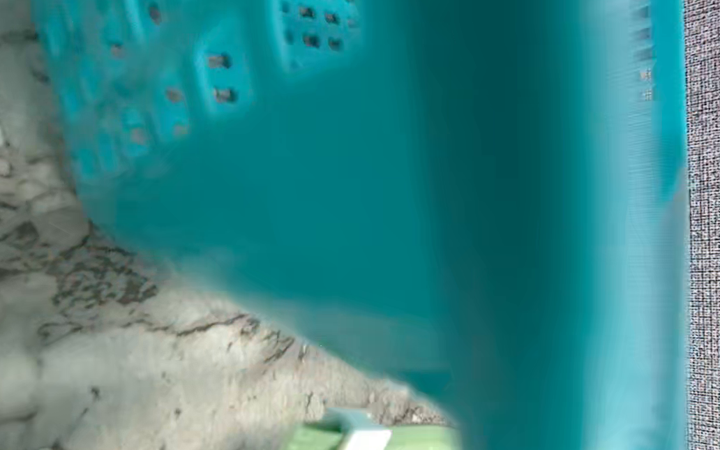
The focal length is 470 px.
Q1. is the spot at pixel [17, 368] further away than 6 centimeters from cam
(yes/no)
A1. yes

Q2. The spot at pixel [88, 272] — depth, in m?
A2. 0.095 meters

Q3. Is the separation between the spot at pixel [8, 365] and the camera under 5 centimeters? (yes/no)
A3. no

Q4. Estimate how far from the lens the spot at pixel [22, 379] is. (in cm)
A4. 8.2 centimeters

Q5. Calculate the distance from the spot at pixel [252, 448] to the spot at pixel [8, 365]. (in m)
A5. 0.074 meters

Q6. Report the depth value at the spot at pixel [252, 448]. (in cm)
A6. 13.4 centimeters

